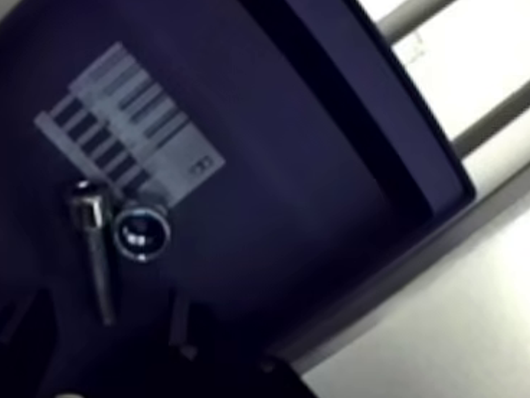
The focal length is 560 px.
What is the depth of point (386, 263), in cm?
16.6
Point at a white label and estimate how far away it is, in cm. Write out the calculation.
Position in the image: (118, 129)
Edge pixels: (73, 79), (185, 196)
Size in pixels = sqrt((185 - 73)**2 + (196 - 79)**2) = 162 px
Real size ~ 5.0 cm
Distance from the camera = focal length * real size / size in pixels = 560 * 5.0 / 162 = 17.3 cm
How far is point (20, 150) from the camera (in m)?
0.163
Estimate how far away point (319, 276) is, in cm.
18.6
